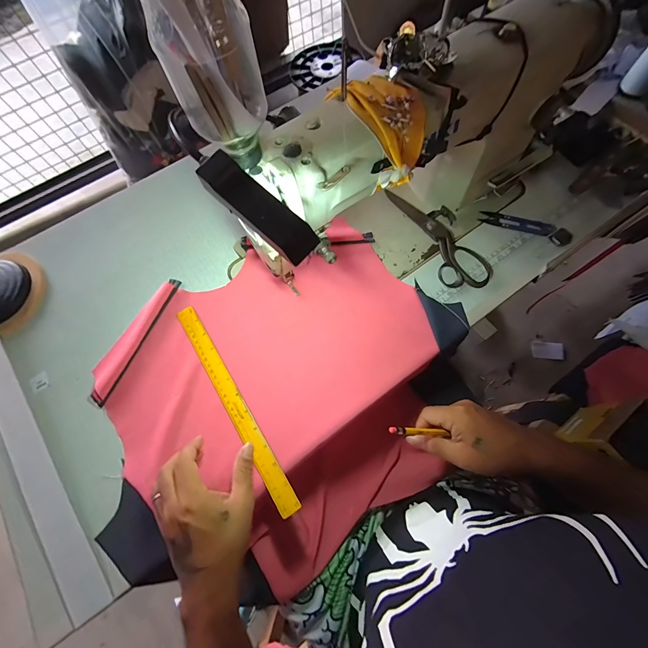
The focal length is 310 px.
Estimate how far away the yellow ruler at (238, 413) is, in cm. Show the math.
Edge pixels: (185, 308), (292, 514)
Physical span across the view ≈ 30.5 cm
Span in pixels = √((292 - 185)² + (514 - 308)²) = 232 px
Distance from the camera = focal length × physical span / span in pixels = 310 × 30.5 / 232 = 40.8 cm
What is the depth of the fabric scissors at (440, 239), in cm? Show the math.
Edge pixels: (384, 193), (490, 280)
Physical span across the view ≈ 21.0 cm
Span in pixels = √((490 - 384)² + (280 - 193)²) = 137 px
Distance from the camera = focal length × physical span / span in pixels = 310 × 21.0 / 137 = 47.5 cm
